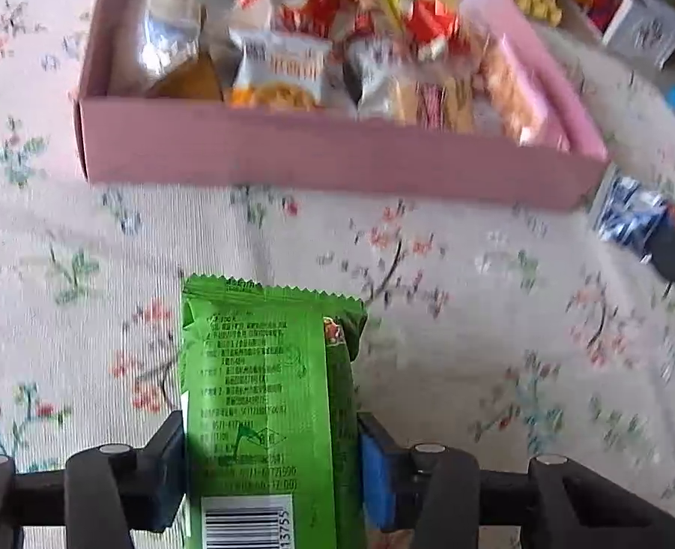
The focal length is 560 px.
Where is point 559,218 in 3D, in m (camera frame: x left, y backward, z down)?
(-0.121, -0.286, -0.031)

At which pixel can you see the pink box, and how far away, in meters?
[336, 161], 0.229 meters

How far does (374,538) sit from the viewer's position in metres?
0.173

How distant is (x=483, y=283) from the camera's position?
0.246 m

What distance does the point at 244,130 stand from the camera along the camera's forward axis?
8.02 inches

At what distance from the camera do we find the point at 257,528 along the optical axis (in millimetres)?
111

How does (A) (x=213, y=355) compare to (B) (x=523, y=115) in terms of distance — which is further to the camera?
(B) (x=523, y=115)

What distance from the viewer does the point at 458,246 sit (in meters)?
0.252

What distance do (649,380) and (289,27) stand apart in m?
0.249

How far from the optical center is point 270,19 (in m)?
0.256

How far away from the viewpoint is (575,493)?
0.086 m

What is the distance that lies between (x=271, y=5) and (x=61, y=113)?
111 mm

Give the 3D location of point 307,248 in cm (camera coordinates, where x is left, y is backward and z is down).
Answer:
(1.2, -22.6, -1.0)

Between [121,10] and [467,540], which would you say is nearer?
[467,540]

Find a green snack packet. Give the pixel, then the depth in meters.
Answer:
(269,424), 0.123 meters

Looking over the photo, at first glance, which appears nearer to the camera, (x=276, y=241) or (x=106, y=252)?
(x=106, y=252)

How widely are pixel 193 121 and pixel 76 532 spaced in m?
0.159

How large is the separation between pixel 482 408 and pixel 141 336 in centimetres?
13.2

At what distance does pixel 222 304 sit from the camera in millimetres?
138
